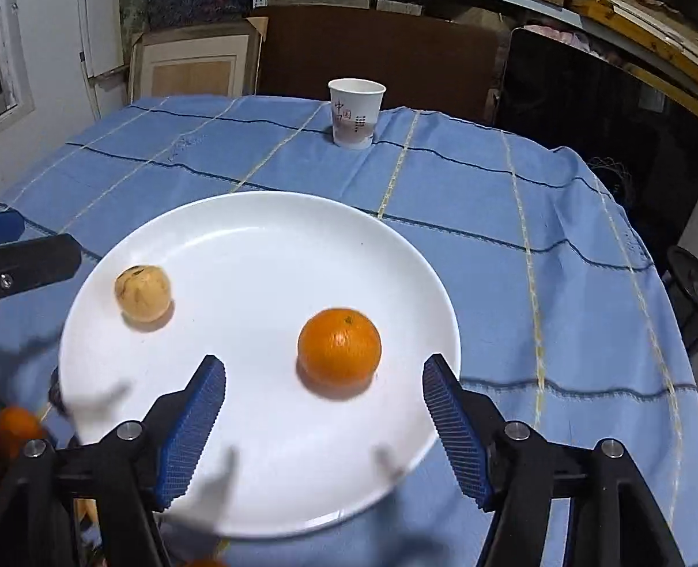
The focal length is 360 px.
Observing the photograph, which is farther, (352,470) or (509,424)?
(352,470)

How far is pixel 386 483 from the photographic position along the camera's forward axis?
147 millimetres

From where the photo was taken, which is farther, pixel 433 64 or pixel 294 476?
pixel 433 64

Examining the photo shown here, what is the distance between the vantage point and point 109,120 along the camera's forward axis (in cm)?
48.7

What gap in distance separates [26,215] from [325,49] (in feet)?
3.620

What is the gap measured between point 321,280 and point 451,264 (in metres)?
0.119

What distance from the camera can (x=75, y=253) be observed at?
0.369 ft

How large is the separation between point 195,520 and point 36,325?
0.225 metres

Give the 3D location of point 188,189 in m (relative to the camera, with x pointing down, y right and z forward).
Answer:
(-0.102, -0.176, 0.352)

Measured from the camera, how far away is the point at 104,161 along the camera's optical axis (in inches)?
15.39

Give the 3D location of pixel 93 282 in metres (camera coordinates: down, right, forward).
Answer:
(0.001, -0.181, 0.204)

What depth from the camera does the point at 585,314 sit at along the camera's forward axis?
265 millimetres

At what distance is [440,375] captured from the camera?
0.107m

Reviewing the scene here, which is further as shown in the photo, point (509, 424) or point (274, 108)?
point (274, 108)

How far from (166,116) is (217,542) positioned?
610 mm

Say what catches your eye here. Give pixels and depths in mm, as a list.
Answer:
- yellow speckled fruit (143, 293): 198 mm
- white plate (266, 488): 160 mm
- paper cup (354, 112): 402 mm
- orange (339, 348): 185 mm

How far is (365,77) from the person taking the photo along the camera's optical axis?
42.80 inches

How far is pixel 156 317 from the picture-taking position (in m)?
0.212
